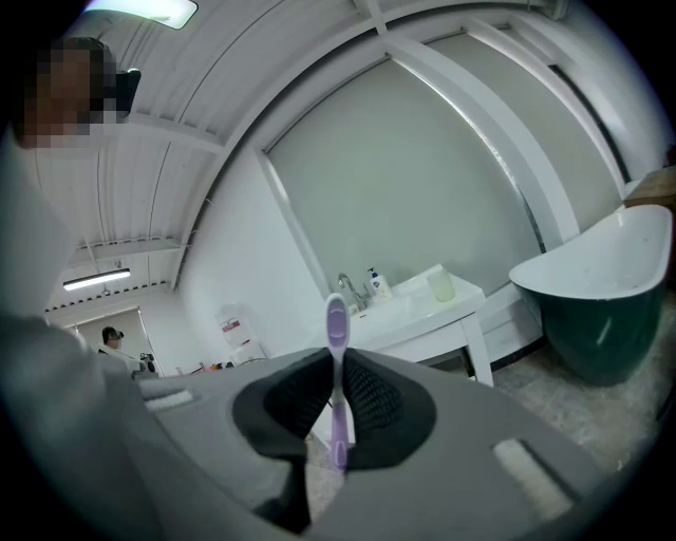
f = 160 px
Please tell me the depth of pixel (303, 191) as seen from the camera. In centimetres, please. Depth: 124.3 centimetres.
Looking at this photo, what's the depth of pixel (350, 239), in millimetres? Approximately 1131 millimetres.
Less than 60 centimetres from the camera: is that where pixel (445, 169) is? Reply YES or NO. NO
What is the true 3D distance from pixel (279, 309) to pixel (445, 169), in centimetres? My estimate is 161.9 centimetres.
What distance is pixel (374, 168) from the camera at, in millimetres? 999 millimetres or so.
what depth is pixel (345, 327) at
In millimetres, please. Pixel (345, 327) sits about 103 millimetres away.
